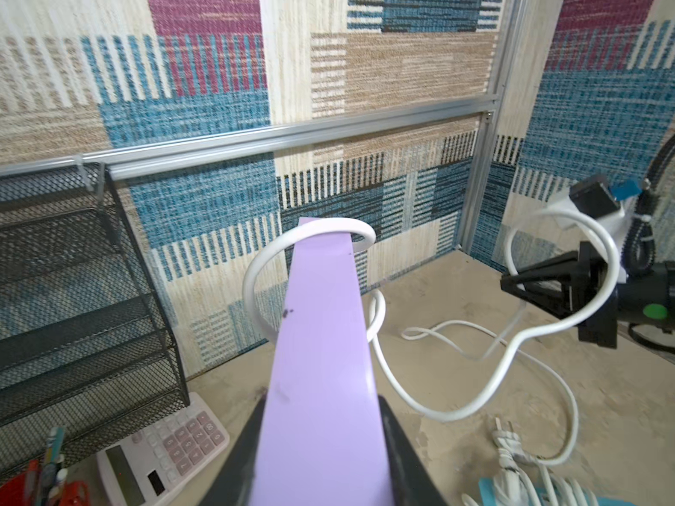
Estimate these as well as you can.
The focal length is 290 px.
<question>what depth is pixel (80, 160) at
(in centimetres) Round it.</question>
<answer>28 centimetres</answer>
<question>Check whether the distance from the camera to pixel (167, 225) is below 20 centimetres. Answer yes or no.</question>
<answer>no</answer>
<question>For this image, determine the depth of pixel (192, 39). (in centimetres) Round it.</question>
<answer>32 centimetres</answer>
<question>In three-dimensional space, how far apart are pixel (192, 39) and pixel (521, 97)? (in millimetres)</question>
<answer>678 millimetres</answer>
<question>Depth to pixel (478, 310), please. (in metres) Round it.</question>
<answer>0.66 metres</answer>
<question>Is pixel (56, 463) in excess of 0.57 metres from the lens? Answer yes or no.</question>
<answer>no</answer>
